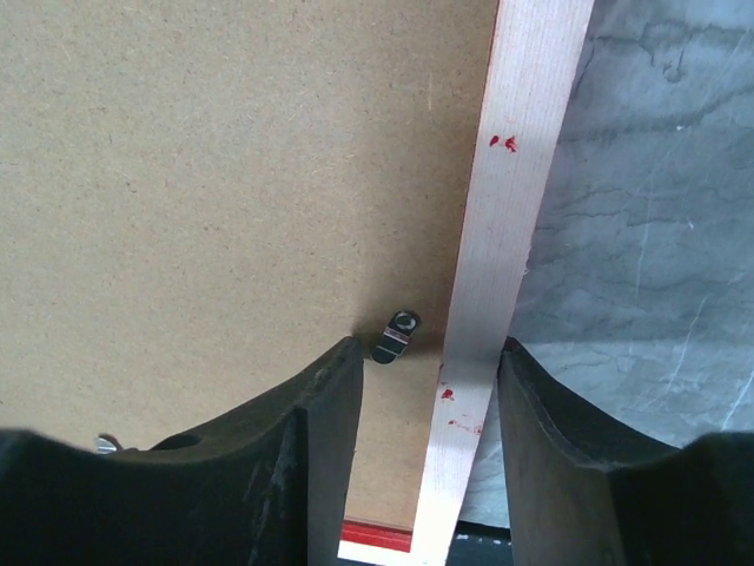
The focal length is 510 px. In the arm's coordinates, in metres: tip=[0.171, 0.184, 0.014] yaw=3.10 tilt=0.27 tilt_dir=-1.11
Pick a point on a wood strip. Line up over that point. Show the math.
Wood strip: pixel (541, 26)
Spot straight below the gripper: (432, 330)
Error right in the picture ≈ 0.024 m
Error up in the picture ≈ 0.084 m
Picture right, in the arm's axes = (cos(yaw), sin(yaw)) = (cos(3.10), sin(3.10)) = (-0.999, 0.042)
Picture up, in the arm's axes = (-sin(yaw), cos(yaw)) = (-0.042, -0.999)
Move = error right × picture right + error up × picture up = 0.024 × (-0.999, 0.042) + 0.084 × (-0.042, -0.999) = (-0.028, -0.083) m
New position = tip + move = (0.171, 0.184) + (-0.028, -0.083) = (0.143, 0.101) m
Length of the move = √((-0.028)² + (-0.083)²) = 0.088 m
Already lined up (within 0.02 m)? 0.088 ≥ 0.02, so no
